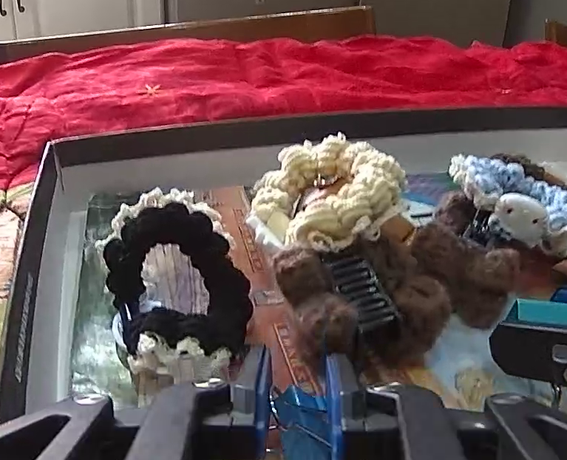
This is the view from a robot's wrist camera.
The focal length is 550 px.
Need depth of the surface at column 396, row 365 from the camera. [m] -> About 0.183 metres
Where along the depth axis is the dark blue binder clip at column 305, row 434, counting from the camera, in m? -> About 0.136 metres
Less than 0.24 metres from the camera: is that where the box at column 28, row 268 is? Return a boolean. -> True
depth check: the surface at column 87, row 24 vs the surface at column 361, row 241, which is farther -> The surface at column 87, row 24
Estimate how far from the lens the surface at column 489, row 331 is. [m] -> About 0.200 metres
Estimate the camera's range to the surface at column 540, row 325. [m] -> About 0.159 metres
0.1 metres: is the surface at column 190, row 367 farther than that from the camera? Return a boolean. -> True
